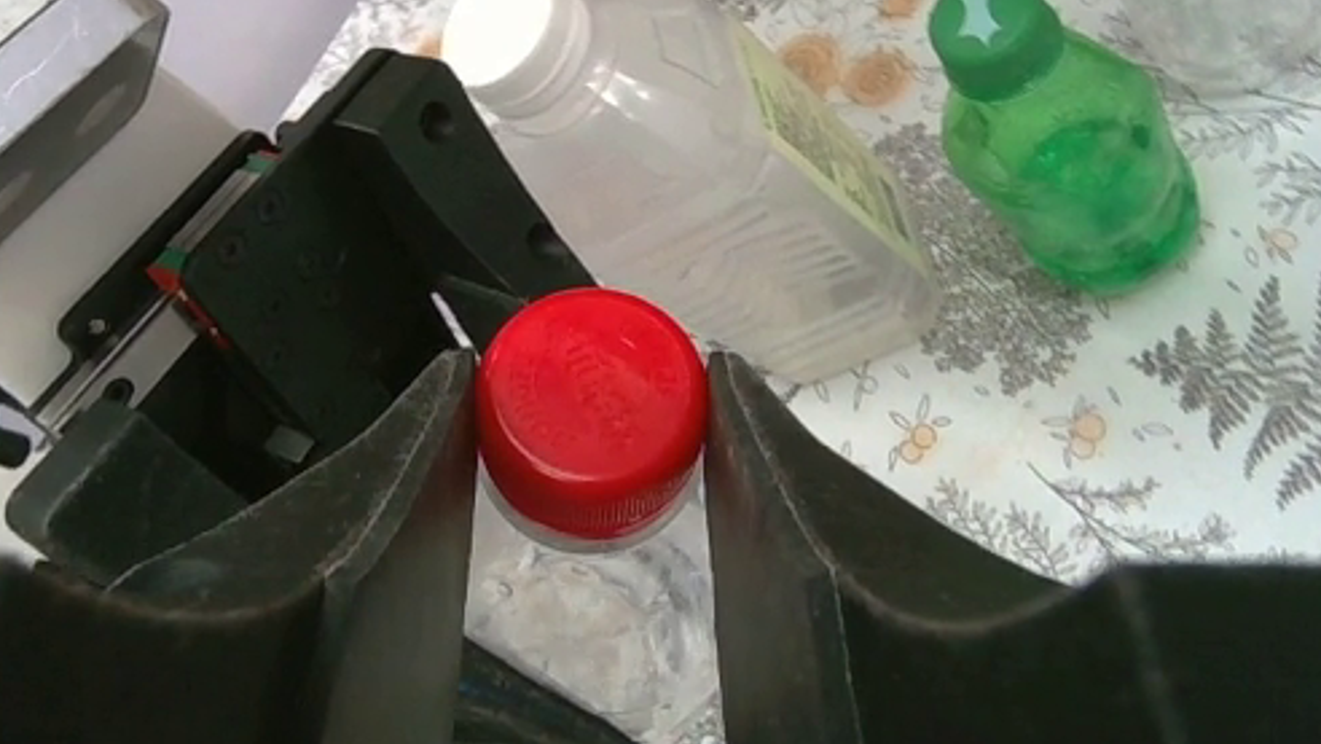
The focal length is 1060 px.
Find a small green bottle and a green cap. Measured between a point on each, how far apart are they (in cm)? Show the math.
Small green bottle: pixel (1061, 138), depth ≈ 29.7 cm
Green cap: pixel (994, 30), depth ≈ 27.1 cm
Offset in the image plane ≈ 3.8 cm
Depth offset = 29.7 - 27.1 = 2.6 cm
Straight-line distance = √(offset in the image plane² + depth offset²) = √(3.8² + 2.6²) = 4.6 cm
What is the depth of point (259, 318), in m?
0.183
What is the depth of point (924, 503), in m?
0.401
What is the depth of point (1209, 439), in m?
0.352
